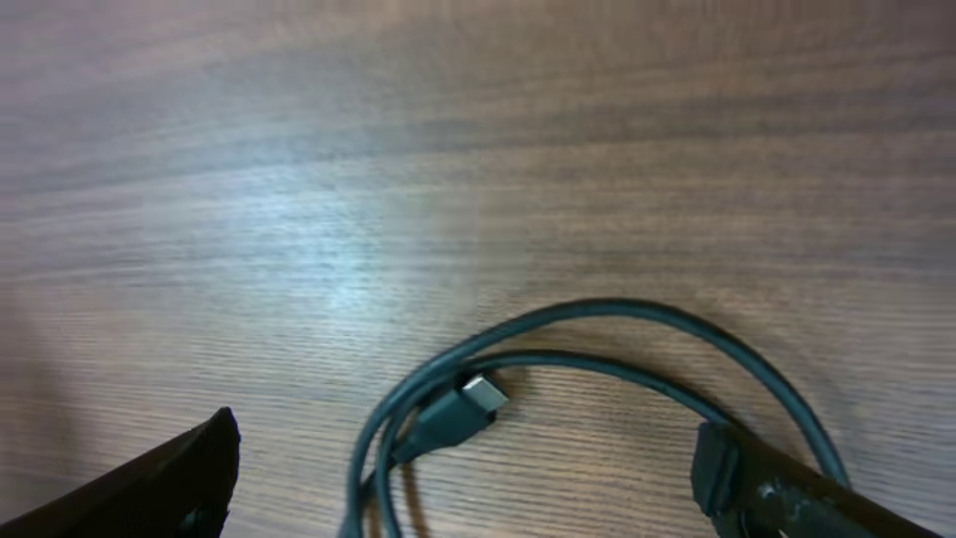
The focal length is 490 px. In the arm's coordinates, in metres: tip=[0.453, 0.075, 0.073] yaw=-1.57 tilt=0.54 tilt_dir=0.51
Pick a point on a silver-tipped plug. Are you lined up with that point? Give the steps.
Silver-tipped plug: at (483, 393)
Where the gripper would land: (539, 374)
Offset right in the picture ≈ -0.017 m
Offset up in the picture ≈ -0.005 m
Picture right, in the arm's axes = (cos(yaw), sin(yaw)) = (cos(-1.57), sin(-1.57)) = (0.001, -1.000)
Picture up, in the arm's axes = (-sin(yaw), cos(yaw)) = (1.000, 0.001)
Move = offset right × picture right + offset up × picture up = -0.017 × (0.001, -1.000) + (-0.005) × (1.000, 0.001) = (-0.005, 0.017) m
Goal = tip + move = (0.453, 0.075) + (-0.005, 0.017) = (0.448, 0.092) m
Distance to move = √((-0.005)² + 0.017²) = 0.018 m
Lined up (within 0.02 m)? 0.018 < 0.02, so yes
